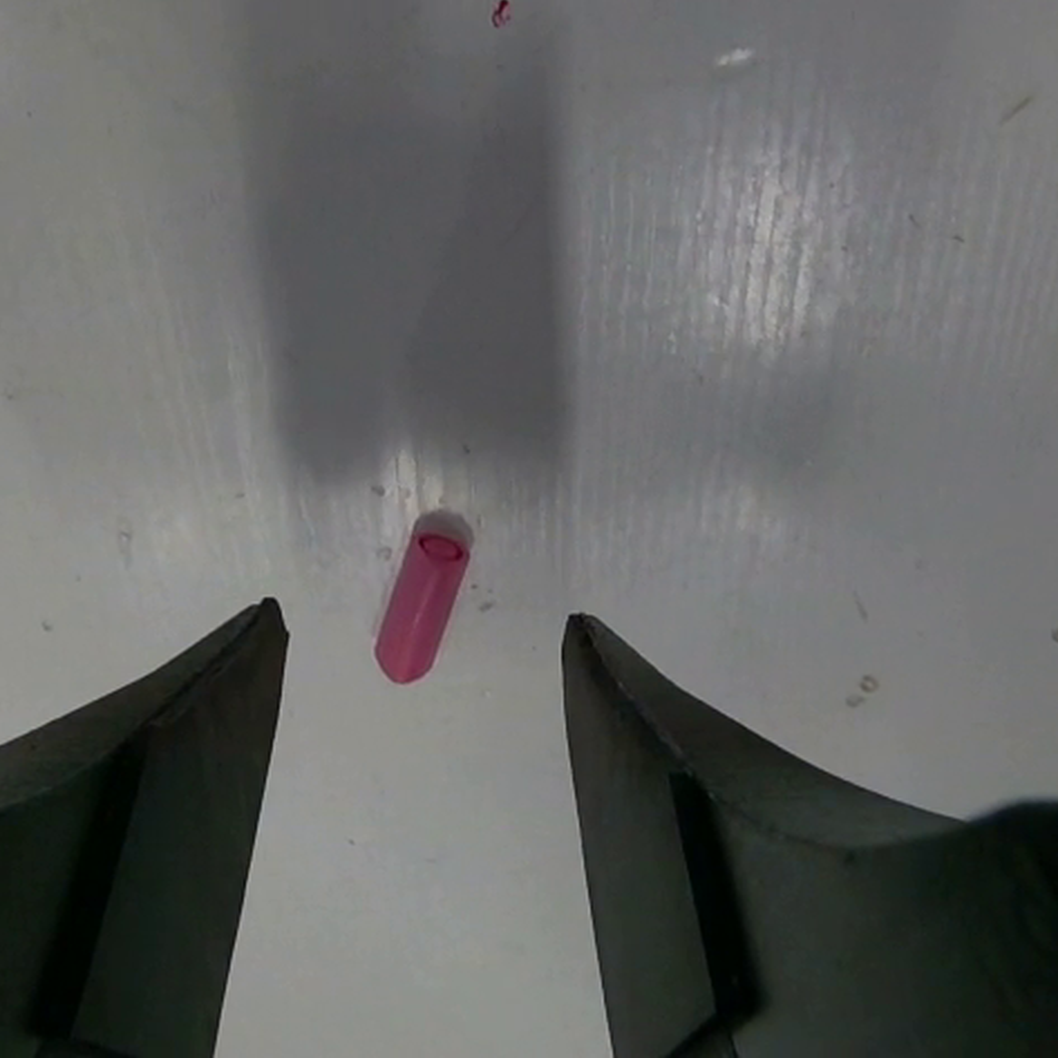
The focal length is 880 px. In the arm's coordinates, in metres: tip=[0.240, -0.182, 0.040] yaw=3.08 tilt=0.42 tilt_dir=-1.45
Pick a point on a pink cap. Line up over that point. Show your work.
Pink cap: at (432, 567)
Spot straight below the gripper: (441, 551)
Offset right in the picture ≈ -0.001 m
Offset up in the picture ≈ -0.003 m
Picture right, in the arm's axes = (cos(yaw), sin(yaw)) = (cos(3.08), sin(3.08)) = (-0.998, 0.062)
Picture up, in the arm's axes = (-sin(yaw), cos(yaw)) = (-0.062, -0.998)
Move = offset right · picture right + offset up · picture up = -0.001 · (-0.998, 0.062) + (-0.003) · (-0.062, -0.998) = (0.001, 0.003) m
Goal = tip + move = (0.240, -0.182) + (0.001, 0.003) = (0.241, -0.179) m
Distance to move = √(0.001² + 0.003²) = 0.003 m
Lined up before the move (within 0.02 m)? 0.003 < 0.02, so yes
